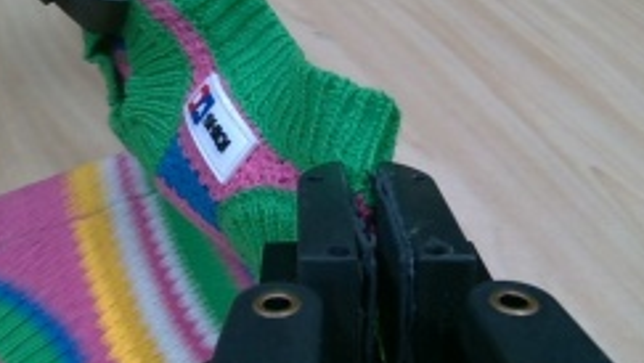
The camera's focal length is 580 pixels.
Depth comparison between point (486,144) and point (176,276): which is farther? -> Point (486,144)
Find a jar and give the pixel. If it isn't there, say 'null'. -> null
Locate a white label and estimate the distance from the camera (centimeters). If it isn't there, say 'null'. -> (218,133), 15.7 cm
